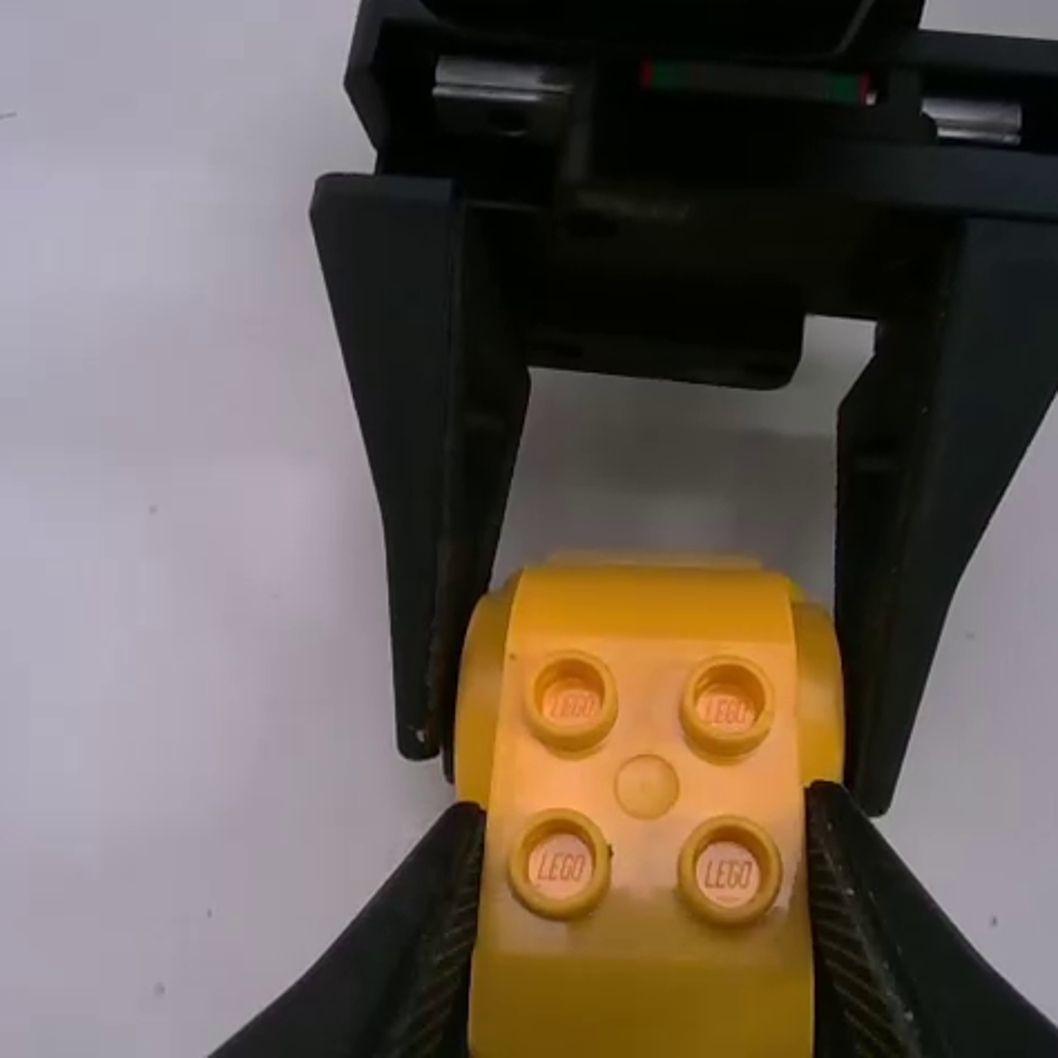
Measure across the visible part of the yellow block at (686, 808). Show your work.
Real size ~ 3.2 cm
Edge pixels: (487, 808), (802, 808)
Apparent size = 802 - 487 = 315 px
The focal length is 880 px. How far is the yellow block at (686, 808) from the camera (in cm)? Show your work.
Depth = focal length * real size / apparent size = 880 * 3.2 / 315 = 8.9 cm
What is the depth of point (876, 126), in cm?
11.0
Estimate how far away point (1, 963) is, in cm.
13.2
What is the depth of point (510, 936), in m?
0.082
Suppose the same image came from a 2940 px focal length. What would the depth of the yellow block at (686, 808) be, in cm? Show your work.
Depth = focal length * real size / apparent size = 2940 * 3.2 / 315 = 29.9 cm
